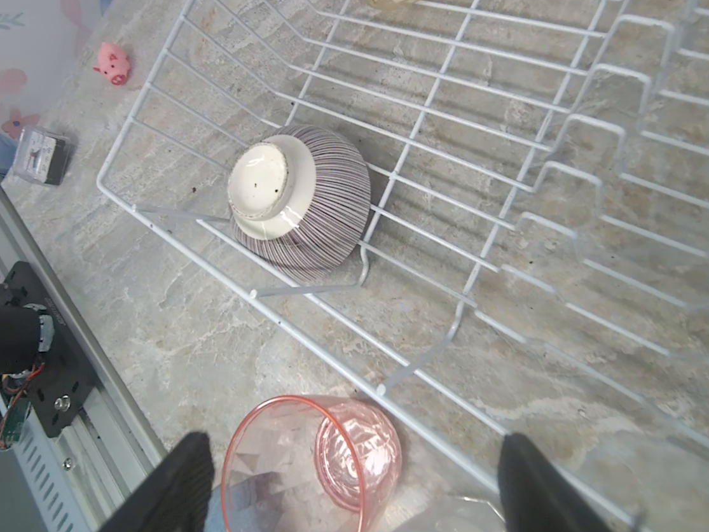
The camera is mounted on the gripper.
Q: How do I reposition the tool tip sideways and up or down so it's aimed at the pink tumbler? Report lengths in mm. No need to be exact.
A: The offset is 27mm to the left and 196mm down.
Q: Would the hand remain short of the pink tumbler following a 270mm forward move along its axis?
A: Nope
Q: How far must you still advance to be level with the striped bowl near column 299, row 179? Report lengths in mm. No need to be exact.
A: Around 195mm forward.
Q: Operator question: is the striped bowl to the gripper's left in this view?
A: Yep
